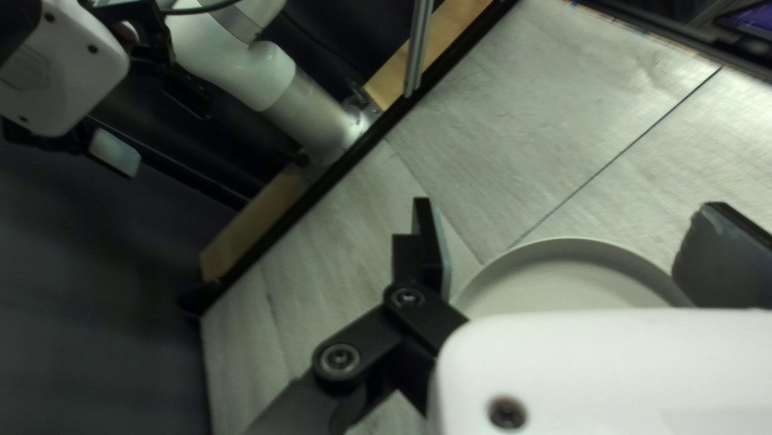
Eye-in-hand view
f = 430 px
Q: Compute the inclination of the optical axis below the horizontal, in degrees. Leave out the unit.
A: 44
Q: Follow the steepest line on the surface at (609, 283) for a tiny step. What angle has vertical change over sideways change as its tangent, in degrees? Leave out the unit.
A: 4
